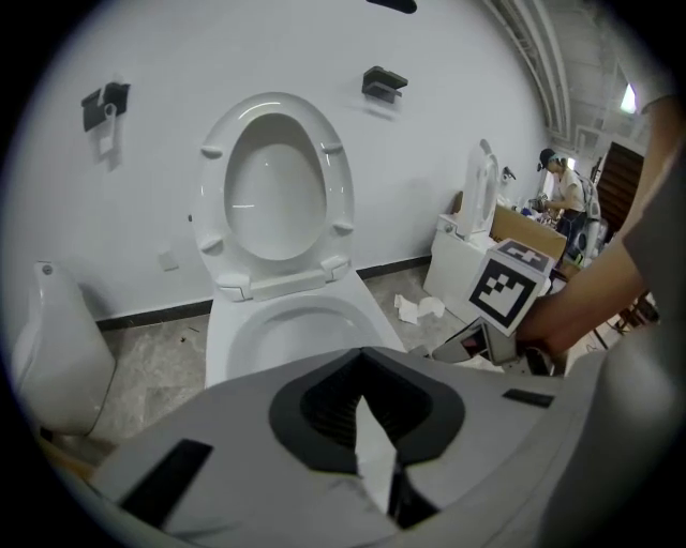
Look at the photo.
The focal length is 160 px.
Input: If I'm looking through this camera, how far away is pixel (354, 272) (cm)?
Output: 47.6 cm.
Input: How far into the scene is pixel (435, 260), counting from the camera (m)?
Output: 0.895 m.
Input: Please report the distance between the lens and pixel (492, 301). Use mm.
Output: 129 mm.
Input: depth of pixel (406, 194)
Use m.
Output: 0.862 m.
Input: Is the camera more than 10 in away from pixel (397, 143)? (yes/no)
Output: Yes.
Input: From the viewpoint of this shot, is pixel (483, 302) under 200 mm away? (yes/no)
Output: Yes.
